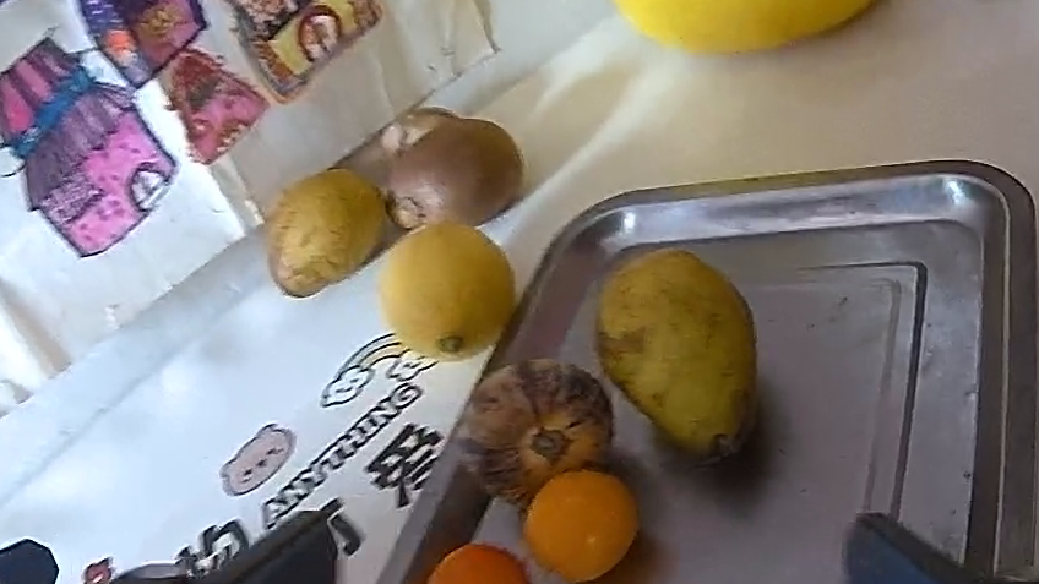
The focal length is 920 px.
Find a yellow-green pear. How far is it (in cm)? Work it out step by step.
Location: (678, 351)
Edge pixels: (613, 270), (752, 420)
Apparent size = sqrt((752 - 613)^2 + (420 - 270)^2) = 205 px
Actual size: about 6.8 cm
Distance from the camera = focal length * actual size / apparent size = 920 * 6.8 / 205 = 30.5 cm
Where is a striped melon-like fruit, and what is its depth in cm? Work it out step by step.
Location: (540, 431)
Edge pixels: (463, 460), (604, 389)
Apparent size = sqrt((604 - 463)^2 + (460 - 389)^2) = 158 px
Actual size: about 5.1 cm
Distance from the camera = focal length * actual size / apparent size = 920 * 5.1 / 158 = 29.7 cm
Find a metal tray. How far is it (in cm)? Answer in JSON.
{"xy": [975, 260], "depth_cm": 31.4}
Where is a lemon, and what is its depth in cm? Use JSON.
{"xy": [449, 287], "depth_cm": 35.6}
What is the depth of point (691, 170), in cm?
42.5
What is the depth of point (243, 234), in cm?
47.0
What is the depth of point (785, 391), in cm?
30.8
